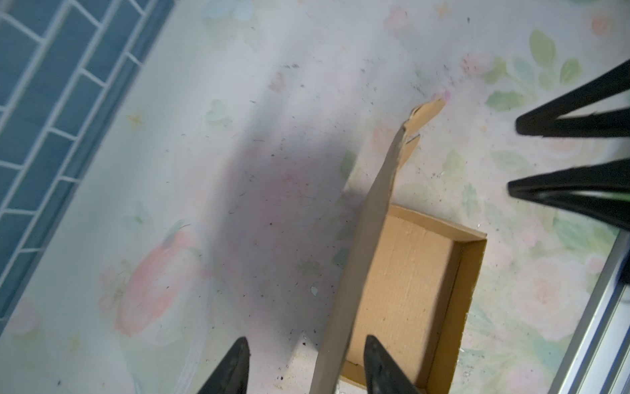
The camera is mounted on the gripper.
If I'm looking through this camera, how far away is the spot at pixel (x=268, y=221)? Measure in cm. It's roughly 32.4 cm from the lens.
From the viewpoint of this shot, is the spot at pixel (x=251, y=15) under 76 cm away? Yes.
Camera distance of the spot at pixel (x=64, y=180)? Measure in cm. It's 35.8 cm away.
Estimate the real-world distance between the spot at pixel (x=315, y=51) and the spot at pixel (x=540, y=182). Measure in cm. approx 33.0 cm
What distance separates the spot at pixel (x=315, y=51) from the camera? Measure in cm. Looks like 36.4 cm.
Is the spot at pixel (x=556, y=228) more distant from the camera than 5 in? Yes.
